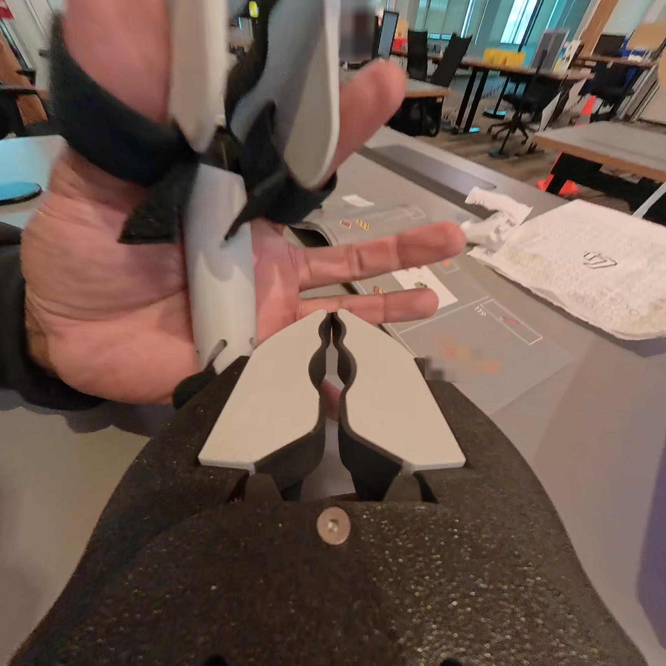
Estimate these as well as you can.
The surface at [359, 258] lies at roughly 0.147 m from the camera.
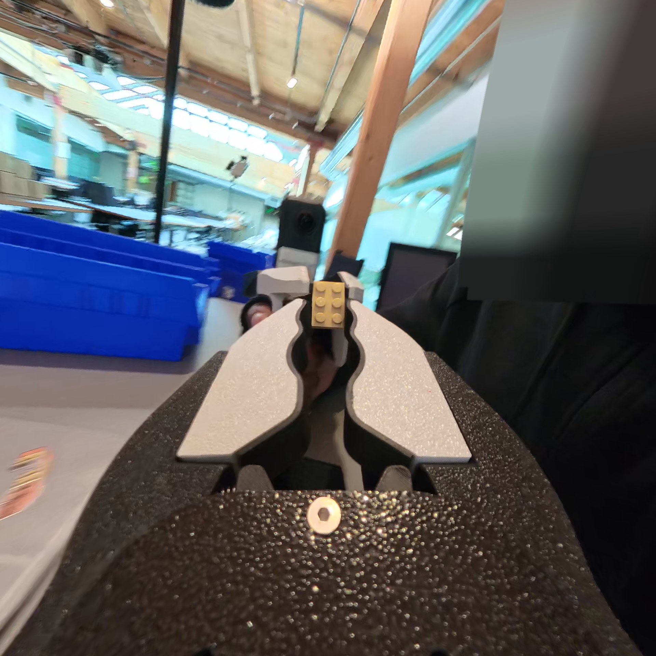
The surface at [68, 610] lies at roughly 0.041 m from the camera.
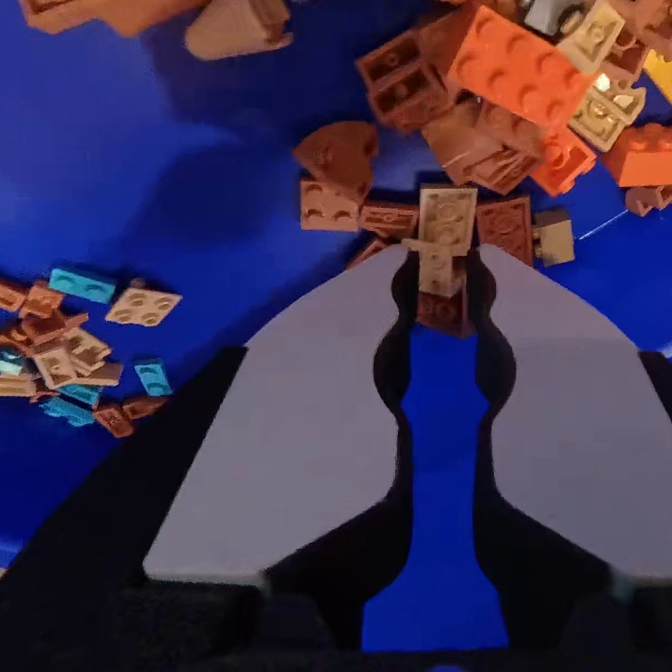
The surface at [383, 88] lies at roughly 0.132 m from the camera.
